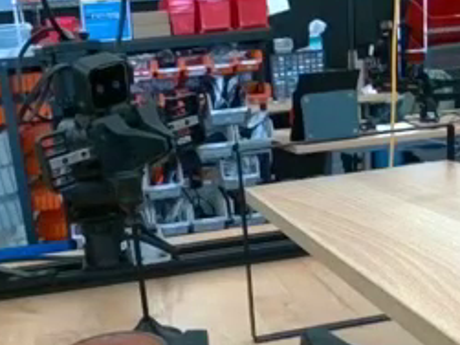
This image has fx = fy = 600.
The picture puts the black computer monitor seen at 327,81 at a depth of 238.4 cm.
